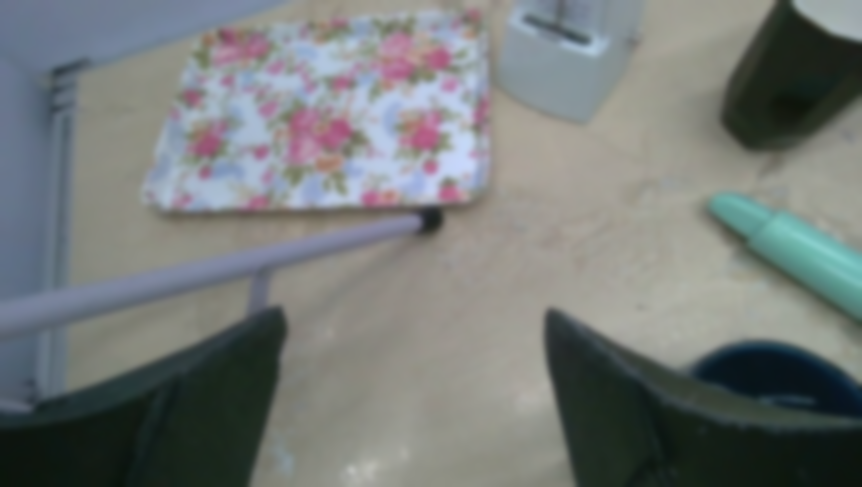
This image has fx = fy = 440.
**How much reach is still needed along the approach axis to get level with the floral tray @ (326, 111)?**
about 0.279 metres

